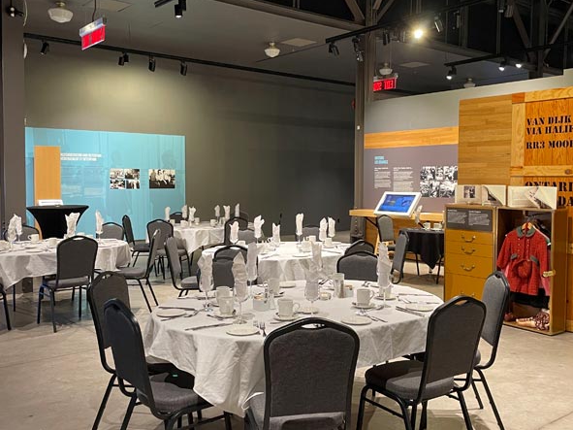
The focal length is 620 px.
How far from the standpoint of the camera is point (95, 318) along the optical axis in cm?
361

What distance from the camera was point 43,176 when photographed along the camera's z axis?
12.5m

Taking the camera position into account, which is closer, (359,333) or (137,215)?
(359,333)

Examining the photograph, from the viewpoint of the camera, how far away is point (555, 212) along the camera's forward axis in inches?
244

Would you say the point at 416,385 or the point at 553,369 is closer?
the point at 416,385

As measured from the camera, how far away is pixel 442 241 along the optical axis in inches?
360

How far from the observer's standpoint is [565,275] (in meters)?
6.40

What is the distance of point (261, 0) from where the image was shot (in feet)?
34.4

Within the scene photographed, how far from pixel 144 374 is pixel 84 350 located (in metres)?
3.13

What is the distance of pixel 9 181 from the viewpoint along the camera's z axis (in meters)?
8.46

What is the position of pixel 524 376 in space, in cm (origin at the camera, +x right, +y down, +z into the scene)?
(193, 131, 500)

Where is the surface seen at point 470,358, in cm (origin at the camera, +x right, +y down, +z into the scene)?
(100, 78, 336)

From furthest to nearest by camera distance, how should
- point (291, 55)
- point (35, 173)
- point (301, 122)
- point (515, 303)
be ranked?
point (301, 122), point (291, 55), point (35, 173), point (515, 303)

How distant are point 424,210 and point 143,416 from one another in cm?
836

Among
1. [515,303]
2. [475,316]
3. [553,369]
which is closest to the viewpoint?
[475,316]

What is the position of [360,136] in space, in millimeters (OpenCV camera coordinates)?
(1523, -1620, 12850)

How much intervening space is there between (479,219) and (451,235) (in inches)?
16.3

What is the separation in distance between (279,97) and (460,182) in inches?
394

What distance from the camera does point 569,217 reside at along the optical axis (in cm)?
639

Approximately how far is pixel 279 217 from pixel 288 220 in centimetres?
42

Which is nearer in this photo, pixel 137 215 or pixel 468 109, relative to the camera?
pixel 468 109

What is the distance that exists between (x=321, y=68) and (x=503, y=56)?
4831 millimetres

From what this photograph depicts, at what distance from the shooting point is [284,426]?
2770 mm
